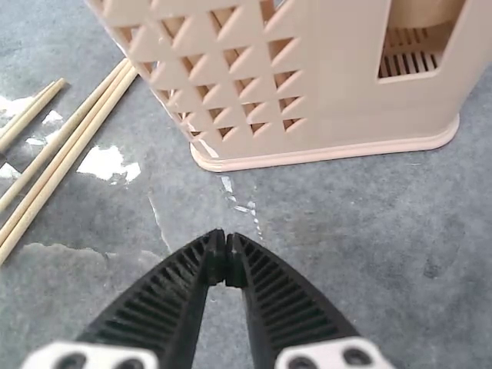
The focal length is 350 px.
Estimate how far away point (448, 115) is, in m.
0.161
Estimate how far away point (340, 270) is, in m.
0.164
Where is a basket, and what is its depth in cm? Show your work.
Position in the image: (307, 85)
Endpoints: (150, 86), (473, 86)
Span in pixels = 473 - 150 = 323 px
Physical span ≈ 13.0 cm
Depth = focal length × physical span / span in pixels = 350 × 13.0 / 323 = 14.1 cm
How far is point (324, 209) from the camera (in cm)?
17.8
